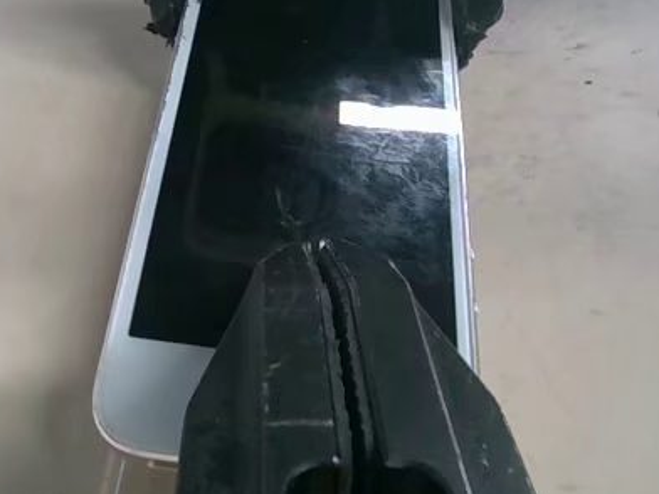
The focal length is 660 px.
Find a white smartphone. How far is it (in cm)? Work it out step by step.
Location: (308, 126)
Opposite edges: (143, 180), (466, 227)
Span in the image = sqrt((466 - 143)^2 + (227 - 180)^2) = 326 px
Actual span: about 5.7 cm
Distance from the camera = focal length * actual span / span in the image = 660 * 5.7 / 326 = 11.5 cm
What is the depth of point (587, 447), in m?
0.12
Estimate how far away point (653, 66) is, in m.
0.18
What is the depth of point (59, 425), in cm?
11.5
